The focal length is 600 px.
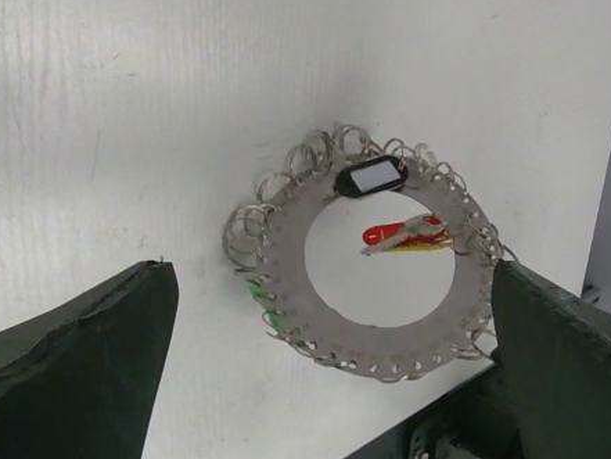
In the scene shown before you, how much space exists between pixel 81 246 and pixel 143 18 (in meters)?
0.112

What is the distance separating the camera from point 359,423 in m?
0.490

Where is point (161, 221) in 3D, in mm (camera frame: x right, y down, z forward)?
(-75, -5, 319)

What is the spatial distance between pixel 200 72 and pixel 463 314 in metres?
0.187

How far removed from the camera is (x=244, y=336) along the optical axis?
0.380m

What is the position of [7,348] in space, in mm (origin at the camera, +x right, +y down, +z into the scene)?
(-44, 18, 92)

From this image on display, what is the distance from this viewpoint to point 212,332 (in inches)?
14.26

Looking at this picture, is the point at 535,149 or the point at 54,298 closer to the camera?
the point at 54,298

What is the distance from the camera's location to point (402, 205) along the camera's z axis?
439mm

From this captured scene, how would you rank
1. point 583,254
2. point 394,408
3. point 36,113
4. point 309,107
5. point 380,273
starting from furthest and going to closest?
point 583,254 → point 394,408 → point 380,273 → point 309,107 → point 36,113

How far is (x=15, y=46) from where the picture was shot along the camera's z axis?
250 millimetres

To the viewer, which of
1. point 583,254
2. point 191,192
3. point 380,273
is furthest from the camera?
point 583,254

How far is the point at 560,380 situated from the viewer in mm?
102

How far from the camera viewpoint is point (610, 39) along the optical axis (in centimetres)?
57.9

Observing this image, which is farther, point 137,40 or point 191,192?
point 191,192

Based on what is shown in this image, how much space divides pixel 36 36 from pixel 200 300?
6.41 inches

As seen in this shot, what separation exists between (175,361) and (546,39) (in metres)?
0.401

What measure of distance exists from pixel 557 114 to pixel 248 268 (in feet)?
1.181

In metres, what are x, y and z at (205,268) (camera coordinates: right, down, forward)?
(-0.056, 0.021, 0.346)

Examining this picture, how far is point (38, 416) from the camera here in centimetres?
8.7

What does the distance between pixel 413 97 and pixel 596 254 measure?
0.484m

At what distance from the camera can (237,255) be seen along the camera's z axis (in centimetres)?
35.5

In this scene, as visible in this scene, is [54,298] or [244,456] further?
[244,456]
